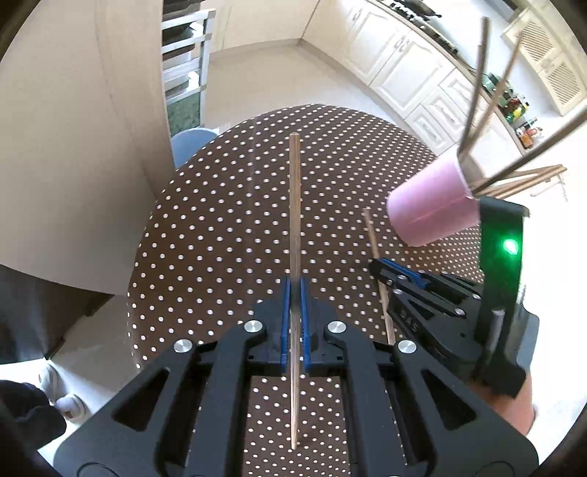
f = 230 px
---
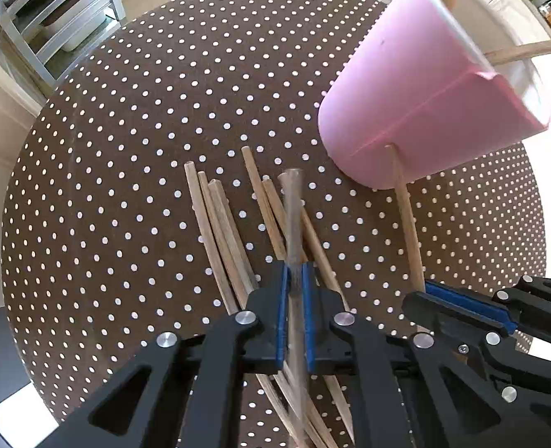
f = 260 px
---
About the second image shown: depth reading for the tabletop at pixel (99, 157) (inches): 5.3
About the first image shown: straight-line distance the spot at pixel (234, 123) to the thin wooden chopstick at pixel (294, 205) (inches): 43.5
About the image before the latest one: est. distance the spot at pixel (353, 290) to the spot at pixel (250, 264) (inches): 3.8
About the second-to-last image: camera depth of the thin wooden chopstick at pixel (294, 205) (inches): 4.9
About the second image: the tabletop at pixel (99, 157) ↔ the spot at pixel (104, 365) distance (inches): 5.4
